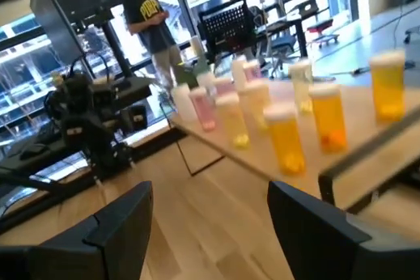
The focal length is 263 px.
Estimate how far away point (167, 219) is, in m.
0.493
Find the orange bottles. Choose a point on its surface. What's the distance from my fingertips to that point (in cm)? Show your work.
Where the fingertips would meet: pixel (214, 191), depth ≈ 10.9 cm
Orange bottles: pixel (286, 138), depth ≈ 21.8 cm
Forward = object depth − fingertip depth = 21.8 − 10.9 = 10.9 cm
Right of the fingertips ≈ 7.0 cm
Down from the fingertips ≈ -2.5 cm
Straight-line distance = √(forward² + right² + down²) = √(10.9² + 7.0² + (-2.5)²) = 13.2 cm
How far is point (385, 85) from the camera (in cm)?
24.1
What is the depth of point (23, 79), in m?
3.283
